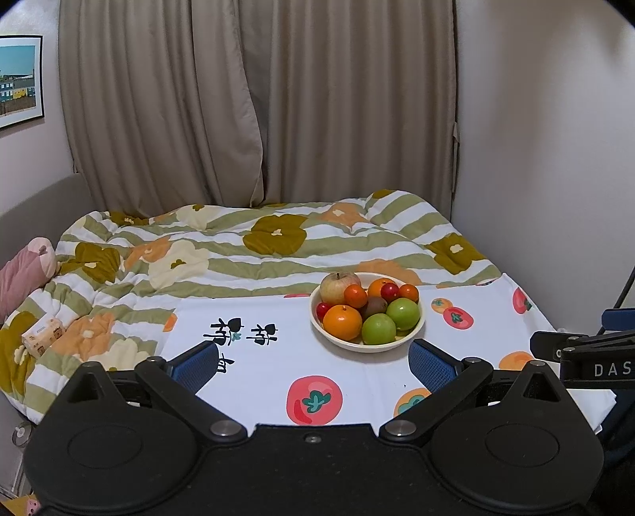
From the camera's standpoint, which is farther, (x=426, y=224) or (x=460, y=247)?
(x=426, y=224)

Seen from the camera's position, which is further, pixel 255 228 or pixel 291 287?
pixel 255 228

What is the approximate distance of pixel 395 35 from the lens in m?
1.070

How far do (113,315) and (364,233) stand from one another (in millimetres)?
959

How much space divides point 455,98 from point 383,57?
0.426 meters

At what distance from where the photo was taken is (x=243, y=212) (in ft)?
4.264

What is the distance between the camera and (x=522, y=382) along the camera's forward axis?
7.1 cm

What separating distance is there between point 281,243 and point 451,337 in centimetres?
77.6

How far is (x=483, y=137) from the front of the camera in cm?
111.0

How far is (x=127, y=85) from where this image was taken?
1.090m

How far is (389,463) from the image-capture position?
0.166ft

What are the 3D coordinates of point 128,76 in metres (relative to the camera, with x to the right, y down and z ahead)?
(-0.976, -1.052, 1.066)

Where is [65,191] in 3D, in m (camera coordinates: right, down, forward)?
(-1.308, -0.446, 1.107)

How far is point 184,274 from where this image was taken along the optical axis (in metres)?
0.980

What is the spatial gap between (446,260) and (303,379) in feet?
2.603

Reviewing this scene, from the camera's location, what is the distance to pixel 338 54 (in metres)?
1.132

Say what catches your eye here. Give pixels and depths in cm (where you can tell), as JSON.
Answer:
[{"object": "tissue pack", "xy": [41, 335]}, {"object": "cream bowl", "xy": [412, 332]}, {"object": "apple", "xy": [337, 286], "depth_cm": 49.3}, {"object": "pink cushion", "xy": [24, 270]}, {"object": "green-striped flowered quilt", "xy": [237, 254], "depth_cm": 108.5}]
